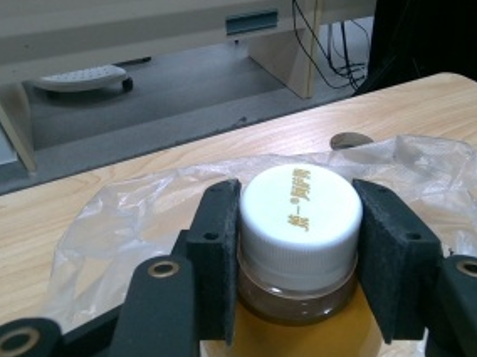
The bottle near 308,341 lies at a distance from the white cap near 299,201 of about 3 centimeters.
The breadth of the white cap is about 2 centimeters.
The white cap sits 7 centimeters from the camera.
